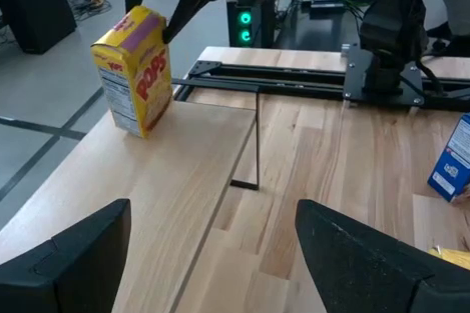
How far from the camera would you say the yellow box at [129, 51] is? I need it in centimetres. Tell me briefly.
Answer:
The yellow box at [129, 51] lies at roughly 30.9 cm from the camera.
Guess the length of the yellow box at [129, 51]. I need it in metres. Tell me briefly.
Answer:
At full length, the yellow box at [129, 51] measures close to 0.128 m.
